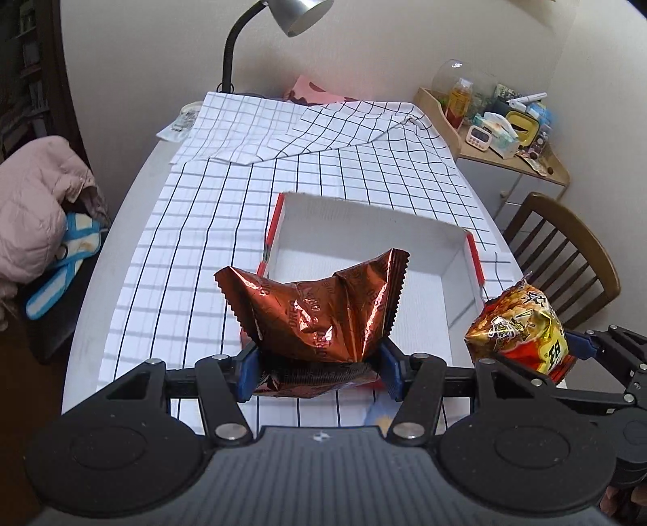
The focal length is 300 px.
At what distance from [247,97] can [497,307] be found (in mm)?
800

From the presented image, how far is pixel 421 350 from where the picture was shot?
40.1 cm

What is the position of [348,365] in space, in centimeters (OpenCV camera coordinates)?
(1.2, 4.1, 12.7)

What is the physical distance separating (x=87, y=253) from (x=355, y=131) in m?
0.869

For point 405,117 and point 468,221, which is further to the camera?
point 405,117

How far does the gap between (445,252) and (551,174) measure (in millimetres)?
870

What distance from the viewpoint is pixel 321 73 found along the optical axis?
844 millimetres

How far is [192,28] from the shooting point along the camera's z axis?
0.639 m

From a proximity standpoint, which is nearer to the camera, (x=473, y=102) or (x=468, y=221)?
(x=468, y=221)

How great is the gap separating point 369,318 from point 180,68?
40.23 inches

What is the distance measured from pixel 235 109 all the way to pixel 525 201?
90.7 centimetres

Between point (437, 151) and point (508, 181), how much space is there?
321 millimetres

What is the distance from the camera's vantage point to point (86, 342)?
32.1 centimetres

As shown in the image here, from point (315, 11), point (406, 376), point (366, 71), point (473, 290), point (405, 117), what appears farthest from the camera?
point (366, 71)

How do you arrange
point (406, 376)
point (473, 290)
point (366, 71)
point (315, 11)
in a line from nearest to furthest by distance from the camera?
point (406, 376) → point (473, 290) → point (315, 11) → point (366, 71)

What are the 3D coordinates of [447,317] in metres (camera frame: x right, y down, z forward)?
(0.197, 0.074, 0.439)

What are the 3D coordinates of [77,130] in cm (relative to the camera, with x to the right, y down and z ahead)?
(-98.1, -56.2, 82.7)

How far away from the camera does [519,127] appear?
849mm

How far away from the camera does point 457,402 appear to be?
0.352m

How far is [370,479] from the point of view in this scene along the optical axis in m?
0.046

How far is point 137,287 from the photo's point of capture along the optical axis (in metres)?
0.389

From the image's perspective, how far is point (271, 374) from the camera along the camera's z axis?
12.8cm

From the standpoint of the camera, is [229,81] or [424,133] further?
[424,133]
